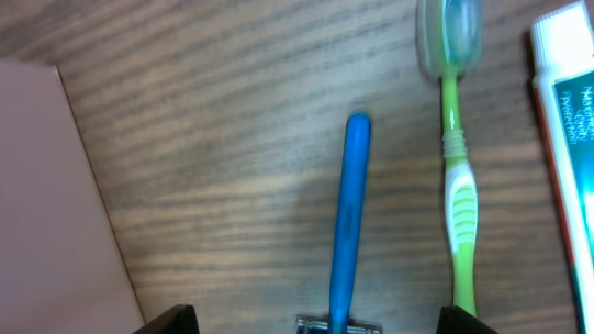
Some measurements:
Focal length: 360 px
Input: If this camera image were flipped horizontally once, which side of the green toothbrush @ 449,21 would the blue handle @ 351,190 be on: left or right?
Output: right
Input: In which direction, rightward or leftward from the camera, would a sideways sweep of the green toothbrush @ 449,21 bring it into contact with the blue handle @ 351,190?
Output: leftward
